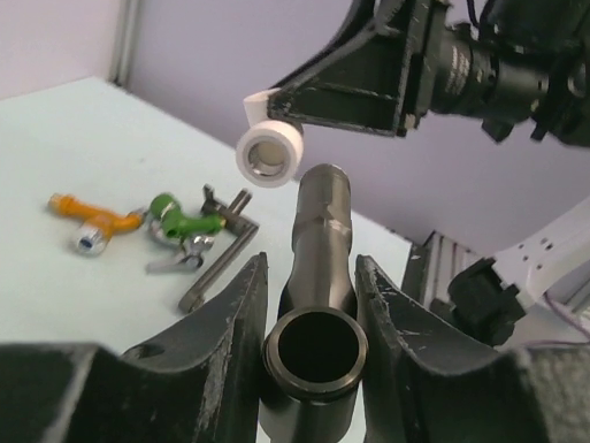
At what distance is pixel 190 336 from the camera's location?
0.270 feet

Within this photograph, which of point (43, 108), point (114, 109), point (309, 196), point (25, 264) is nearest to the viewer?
point (309, 196)

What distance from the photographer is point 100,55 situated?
88.4 centimetres

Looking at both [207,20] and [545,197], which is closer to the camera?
[545,197]

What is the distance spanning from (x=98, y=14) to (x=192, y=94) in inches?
8.48

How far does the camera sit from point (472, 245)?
871 mm

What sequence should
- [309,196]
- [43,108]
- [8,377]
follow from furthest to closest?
[43,108], [309,196], [8,377]

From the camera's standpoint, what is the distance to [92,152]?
2.311ft

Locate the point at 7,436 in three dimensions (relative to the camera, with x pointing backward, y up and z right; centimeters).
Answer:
(-3.2, -1.5, -1.9)

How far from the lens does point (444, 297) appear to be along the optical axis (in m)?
0.724

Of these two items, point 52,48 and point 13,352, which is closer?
point 13,352

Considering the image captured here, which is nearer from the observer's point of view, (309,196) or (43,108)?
(309,196)

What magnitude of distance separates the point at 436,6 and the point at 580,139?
16.7 cm

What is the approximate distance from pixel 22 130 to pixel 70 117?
0.286ft

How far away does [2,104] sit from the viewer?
0.719m

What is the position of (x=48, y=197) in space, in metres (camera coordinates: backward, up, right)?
(-0.598, 0.032, -0.320)

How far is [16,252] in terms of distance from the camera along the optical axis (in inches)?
20.21

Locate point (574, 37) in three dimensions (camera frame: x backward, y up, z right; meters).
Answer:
(-0.297, 0.128, 0.195)

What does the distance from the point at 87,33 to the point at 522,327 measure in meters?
0.924

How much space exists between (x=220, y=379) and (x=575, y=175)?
0.841m

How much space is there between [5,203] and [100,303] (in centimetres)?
19.2

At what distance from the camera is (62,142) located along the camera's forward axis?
699mm

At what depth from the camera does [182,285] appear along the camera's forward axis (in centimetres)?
55.9
